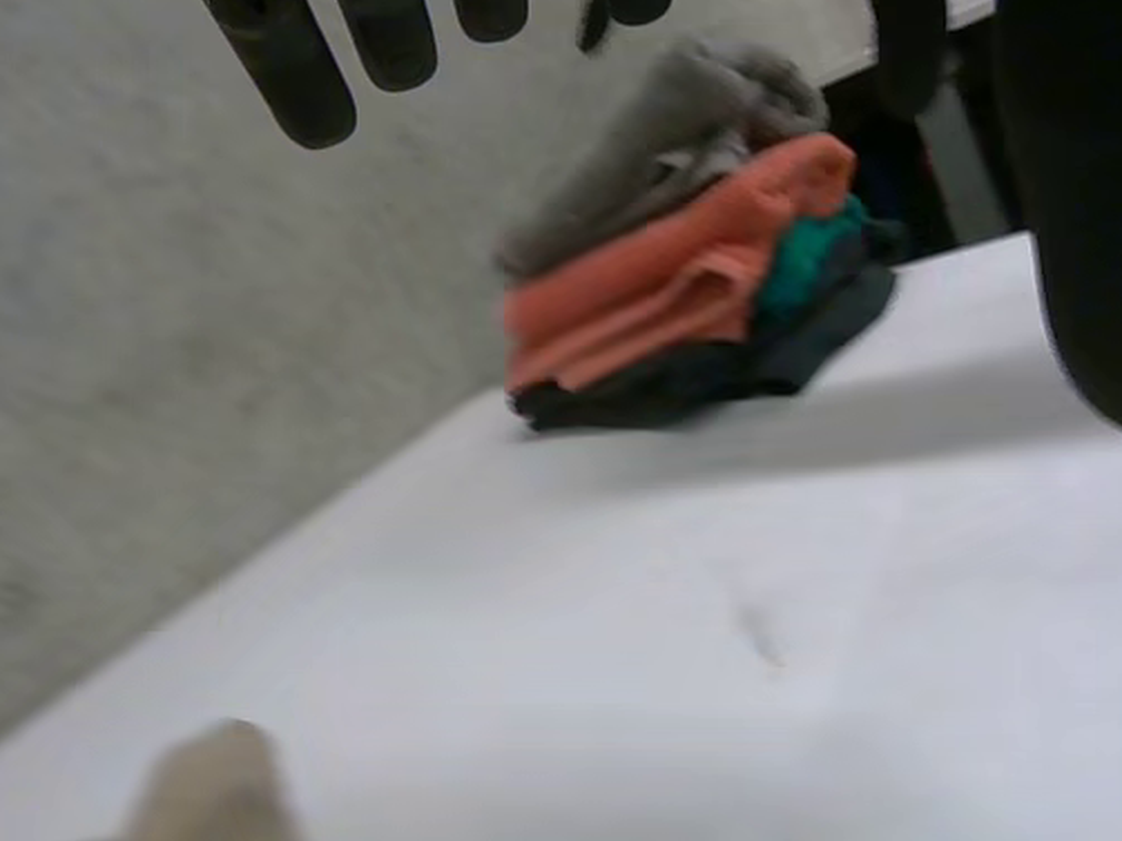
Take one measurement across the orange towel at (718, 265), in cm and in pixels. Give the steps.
Actual size ≈ 26.3 cm
Edge pixels: (508, 381), (843, 196)
Apparent size = √((843 − 508)² + (381 − 196)²) = 383 px
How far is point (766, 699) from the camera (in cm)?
26.5
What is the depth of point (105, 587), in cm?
59.5
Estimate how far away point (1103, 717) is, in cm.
20.7
